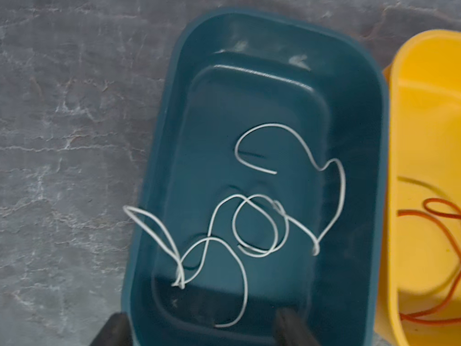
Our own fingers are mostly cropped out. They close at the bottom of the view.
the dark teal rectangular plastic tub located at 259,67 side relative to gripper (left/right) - Right
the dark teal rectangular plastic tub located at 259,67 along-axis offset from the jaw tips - 9 inches
